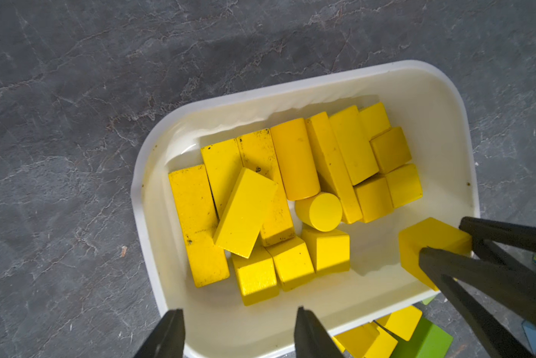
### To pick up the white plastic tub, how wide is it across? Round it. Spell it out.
six inches

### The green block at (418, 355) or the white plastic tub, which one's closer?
the white plastic tub

